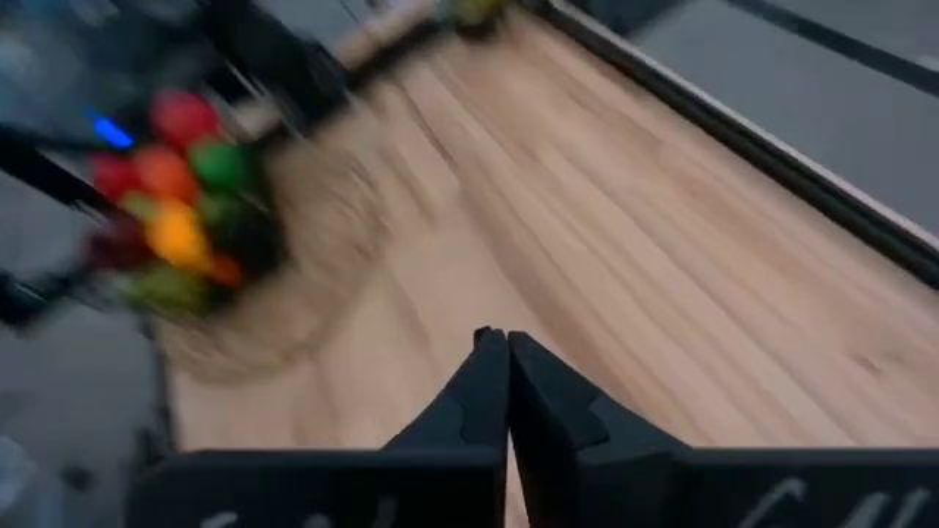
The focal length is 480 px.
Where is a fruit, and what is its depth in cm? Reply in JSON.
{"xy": [167, 182], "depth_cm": 57.7}
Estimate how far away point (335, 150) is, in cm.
72.8
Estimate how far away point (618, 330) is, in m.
0.462
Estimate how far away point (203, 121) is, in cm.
63.8
